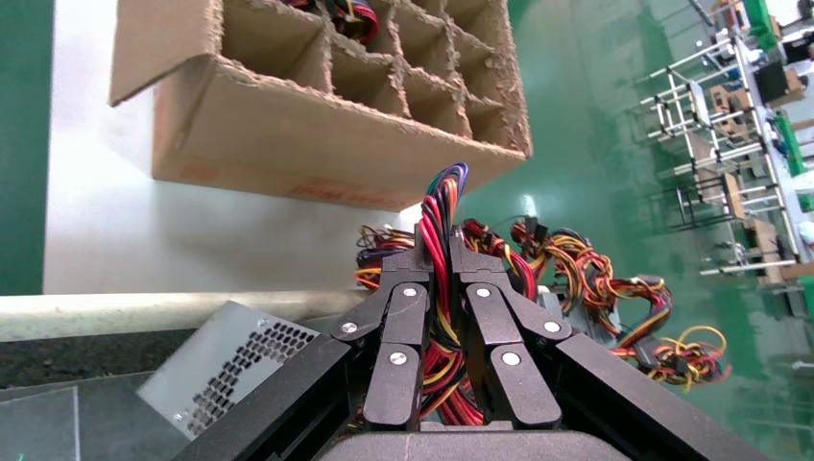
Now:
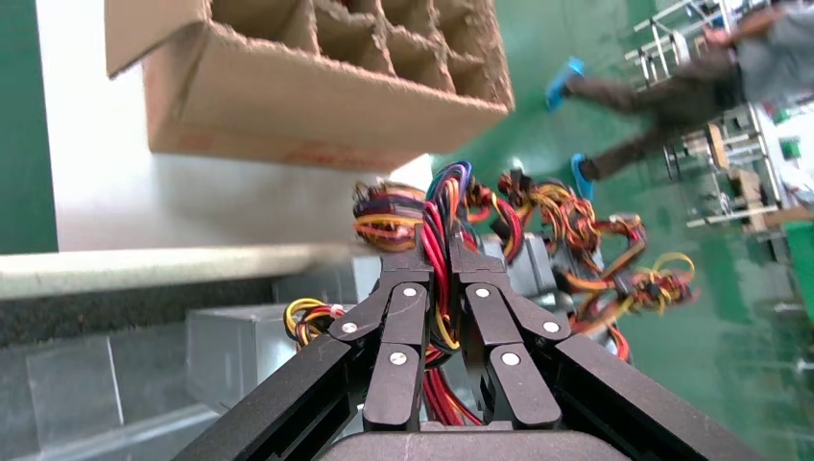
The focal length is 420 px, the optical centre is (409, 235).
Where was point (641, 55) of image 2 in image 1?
[657, 101]
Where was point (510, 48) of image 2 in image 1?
[529, 92]
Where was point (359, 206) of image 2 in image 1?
[363, 253]
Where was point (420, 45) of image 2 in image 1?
[438, 86]
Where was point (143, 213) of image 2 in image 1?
[137, 243]
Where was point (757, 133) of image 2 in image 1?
[774, 185]
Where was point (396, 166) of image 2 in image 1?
[406, 205]
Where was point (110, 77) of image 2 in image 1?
[112, 105]
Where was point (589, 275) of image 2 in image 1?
[606, 337]
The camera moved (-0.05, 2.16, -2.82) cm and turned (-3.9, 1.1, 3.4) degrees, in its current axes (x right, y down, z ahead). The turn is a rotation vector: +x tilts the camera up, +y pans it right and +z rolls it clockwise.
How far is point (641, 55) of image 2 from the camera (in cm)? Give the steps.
In image 1: (657, 101)
Lens distortion: small
Without the rotation = (657, 101) rotated by (3.9, -1.1, -3.4) degrees = (643, 56)
Parallax in x = 643 − 641 = 2 px, too small to triangulate
Depth by eye ≈ 365.2 cm
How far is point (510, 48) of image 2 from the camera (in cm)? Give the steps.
In image 1: (529, 92)
Lens distortion: small
Without the rotation = (529, 92) rotated by (3.9, -1.1, -3.4) degrees = (514, 53)
Parallax in y = 53 − 48 = 5 px, too small to triangulate
Depth by eye ≈ 268.5 cm
